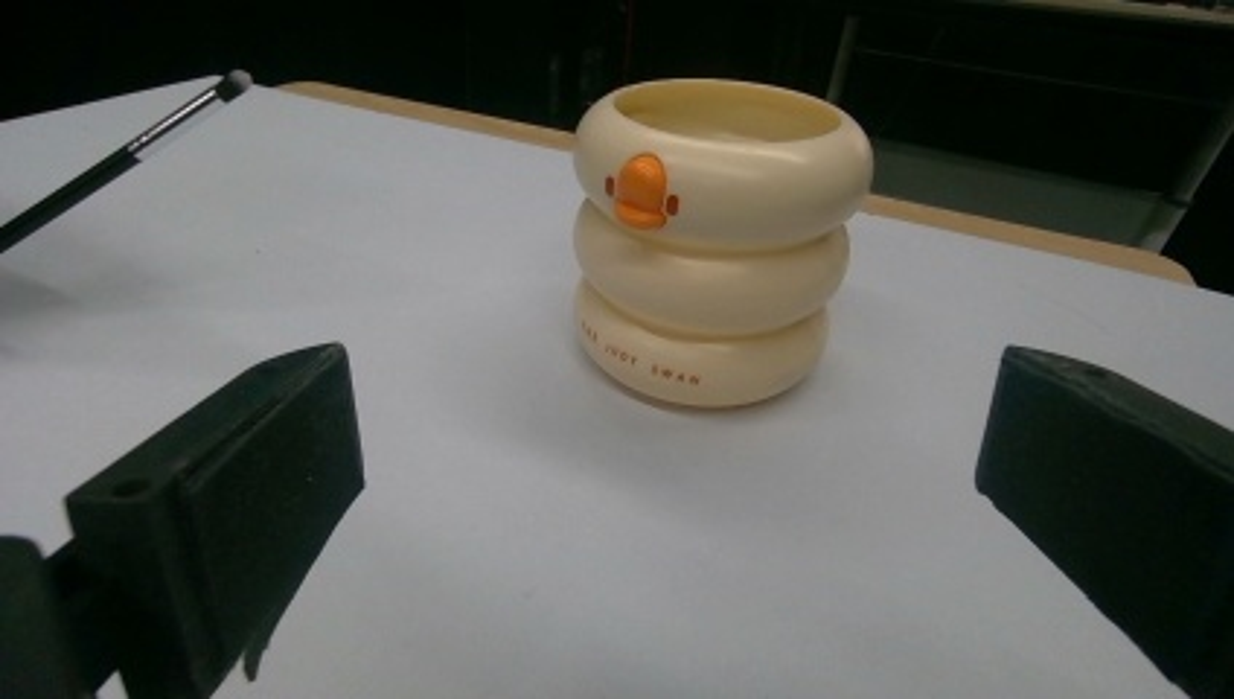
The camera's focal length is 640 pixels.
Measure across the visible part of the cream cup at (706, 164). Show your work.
Real size: about 9.6 cm
Edges: (574, 164), (871, 164)
Size in pixels = 871 - 574 = 297 px
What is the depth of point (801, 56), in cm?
161.3
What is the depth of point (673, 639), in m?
0.165
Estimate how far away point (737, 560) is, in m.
0.185
